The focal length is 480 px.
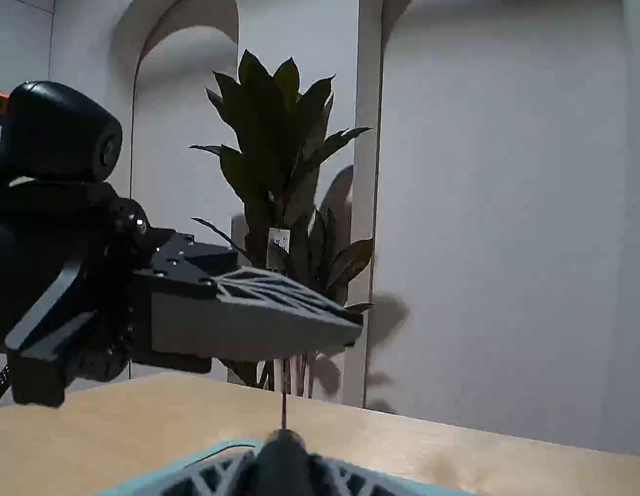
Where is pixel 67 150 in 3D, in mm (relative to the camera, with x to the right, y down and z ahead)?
(-93, -38, 172)

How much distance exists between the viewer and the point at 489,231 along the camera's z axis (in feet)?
5.158

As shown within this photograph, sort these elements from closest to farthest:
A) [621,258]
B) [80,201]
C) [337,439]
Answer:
1. [80,201]
2. [337,439]
3. [621,258]

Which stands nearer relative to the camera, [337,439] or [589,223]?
[337,439]

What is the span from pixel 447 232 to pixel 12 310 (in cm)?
156.9

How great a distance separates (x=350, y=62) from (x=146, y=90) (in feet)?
3.989

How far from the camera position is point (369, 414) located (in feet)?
1.645

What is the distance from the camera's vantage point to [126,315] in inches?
7.17

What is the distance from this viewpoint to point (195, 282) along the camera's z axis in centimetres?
17.3

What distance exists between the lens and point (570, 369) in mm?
1418

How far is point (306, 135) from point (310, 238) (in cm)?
32.0

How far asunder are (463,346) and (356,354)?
0.362 m

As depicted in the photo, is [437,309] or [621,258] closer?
[621,258]

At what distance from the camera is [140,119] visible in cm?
237.0

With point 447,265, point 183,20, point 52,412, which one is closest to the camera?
point 52,412

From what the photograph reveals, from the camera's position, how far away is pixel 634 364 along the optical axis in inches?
46.30

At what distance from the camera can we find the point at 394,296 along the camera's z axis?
5.602ft

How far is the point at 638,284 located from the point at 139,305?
1.355 m

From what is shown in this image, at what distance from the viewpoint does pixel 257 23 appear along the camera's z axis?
1.806m

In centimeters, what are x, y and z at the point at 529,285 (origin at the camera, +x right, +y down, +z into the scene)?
(66.0, 10.7, 150.1)

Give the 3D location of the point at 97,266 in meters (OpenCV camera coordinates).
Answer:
(-0.082, 0.005, 0.170)

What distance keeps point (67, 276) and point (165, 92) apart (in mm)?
2354

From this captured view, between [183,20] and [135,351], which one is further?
[183,20]
